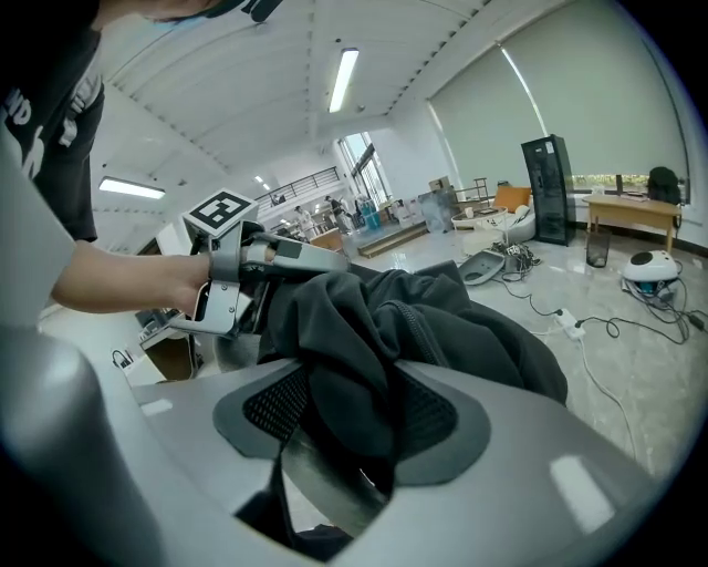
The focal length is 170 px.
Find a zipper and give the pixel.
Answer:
(417,329)

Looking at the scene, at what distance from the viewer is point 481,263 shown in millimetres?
1284

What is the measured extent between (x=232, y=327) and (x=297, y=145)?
13.189 ft

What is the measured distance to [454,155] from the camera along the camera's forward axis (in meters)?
2.41

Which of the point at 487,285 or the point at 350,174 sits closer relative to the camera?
the point at 487,285

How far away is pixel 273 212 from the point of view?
20.026ft

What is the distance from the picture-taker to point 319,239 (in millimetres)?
3270

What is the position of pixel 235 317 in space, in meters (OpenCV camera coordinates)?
(-0.102, 0.035, 0.130)

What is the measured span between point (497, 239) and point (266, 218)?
7116 mm

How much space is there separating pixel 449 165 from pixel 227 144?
3944 mm

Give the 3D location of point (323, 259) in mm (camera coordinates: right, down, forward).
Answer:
(-26, -18, 163)

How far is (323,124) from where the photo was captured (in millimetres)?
2744

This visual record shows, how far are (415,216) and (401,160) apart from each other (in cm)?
155.2

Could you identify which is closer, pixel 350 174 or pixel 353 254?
pixel 353 254

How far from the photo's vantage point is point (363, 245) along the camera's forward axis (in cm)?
359.0

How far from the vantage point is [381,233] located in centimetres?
398.0

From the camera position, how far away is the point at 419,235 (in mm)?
3273

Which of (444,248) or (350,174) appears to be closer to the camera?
(444,248)
